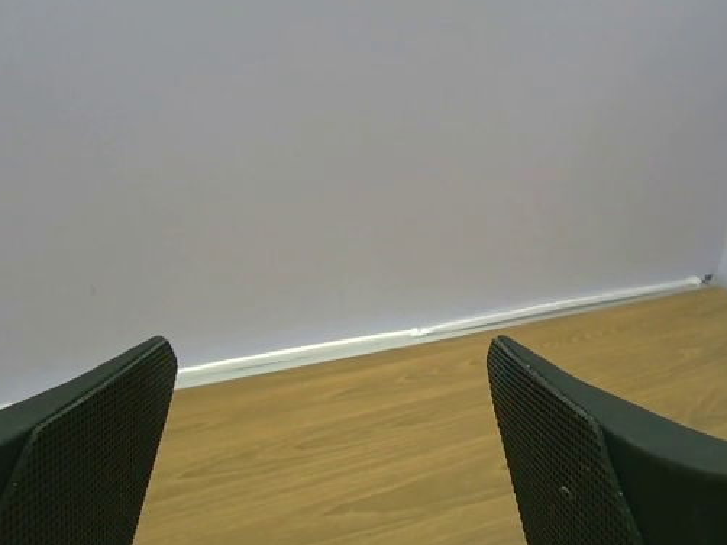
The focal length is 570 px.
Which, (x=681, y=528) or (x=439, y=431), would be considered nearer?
(x=681, y=528)

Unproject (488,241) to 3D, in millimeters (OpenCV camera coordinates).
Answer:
(175, -44, 800)

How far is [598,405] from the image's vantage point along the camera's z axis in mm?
97

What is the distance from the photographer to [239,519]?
20.45 inches

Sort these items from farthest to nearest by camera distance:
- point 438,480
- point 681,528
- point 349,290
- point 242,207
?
point 349,290 → point 242,207 → point 438,480 → point 681,528

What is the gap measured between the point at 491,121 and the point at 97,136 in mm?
460

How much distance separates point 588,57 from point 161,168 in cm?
54.1

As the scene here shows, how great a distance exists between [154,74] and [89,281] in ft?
0.802

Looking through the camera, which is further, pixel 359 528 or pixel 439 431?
pixel 439 431

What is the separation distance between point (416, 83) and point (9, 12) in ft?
1.361

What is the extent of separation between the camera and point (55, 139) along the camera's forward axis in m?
0.564

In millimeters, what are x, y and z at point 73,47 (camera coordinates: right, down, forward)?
(-278, -216, 535)

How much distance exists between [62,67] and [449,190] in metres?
0.460

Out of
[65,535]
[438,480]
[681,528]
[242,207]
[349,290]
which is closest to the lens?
[681,528]

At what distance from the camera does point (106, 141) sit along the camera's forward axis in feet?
1.905

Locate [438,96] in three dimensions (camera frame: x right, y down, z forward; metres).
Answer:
(0.089, -0.210, 0.680)

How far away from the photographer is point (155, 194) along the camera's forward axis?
0.622m

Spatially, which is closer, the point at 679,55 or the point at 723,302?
the point at 679,55

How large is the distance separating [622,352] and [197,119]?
2.013 ft

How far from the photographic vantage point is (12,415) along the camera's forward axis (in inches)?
3.62

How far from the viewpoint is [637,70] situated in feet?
2.482

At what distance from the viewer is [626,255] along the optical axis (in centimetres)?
90.2

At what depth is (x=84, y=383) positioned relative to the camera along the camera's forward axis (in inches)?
4.21
